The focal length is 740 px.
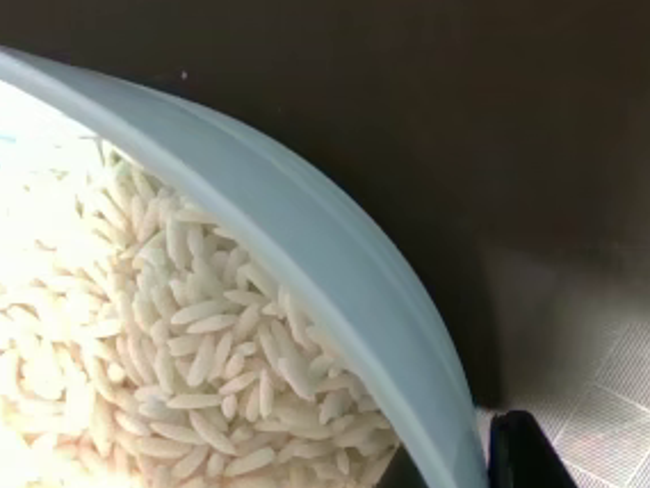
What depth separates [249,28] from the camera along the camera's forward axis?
0.10 m

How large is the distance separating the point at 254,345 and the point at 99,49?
44 millimetres

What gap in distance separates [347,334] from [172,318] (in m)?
0.03

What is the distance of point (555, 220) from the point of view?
0.307 ft

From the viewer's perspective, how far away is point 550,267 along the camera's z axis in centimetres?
9.6

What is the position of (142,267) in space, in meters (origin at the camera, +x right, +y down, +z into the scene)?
(-0.021, 0.003, 0.095)

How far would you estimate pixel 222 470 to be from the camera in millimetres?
99

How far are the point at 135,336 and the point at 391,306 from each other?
3.4 cm

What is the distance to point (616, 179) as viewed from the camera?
3.54 inches

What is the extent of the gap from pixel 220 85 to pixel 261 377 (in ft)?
0.12

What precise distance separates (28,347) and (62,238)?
0.02 meters

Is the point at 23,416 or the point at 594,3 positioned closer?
the point at 594,3

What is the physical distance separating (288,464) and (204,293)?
0.02m

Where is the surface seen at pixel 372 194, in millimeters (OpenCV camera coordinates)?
(7, -7, 99)

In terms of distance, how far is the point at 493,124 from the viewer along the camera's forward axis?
92 mm

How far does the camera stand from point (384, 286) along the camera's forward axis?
0.276 feet

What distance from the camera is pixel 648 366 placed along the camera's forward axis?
0.317 feet

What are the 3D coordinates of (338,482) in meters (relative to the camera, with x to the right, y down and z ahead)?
(0.002, 0.029, 0.095)

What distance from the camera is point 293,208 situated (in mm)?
80
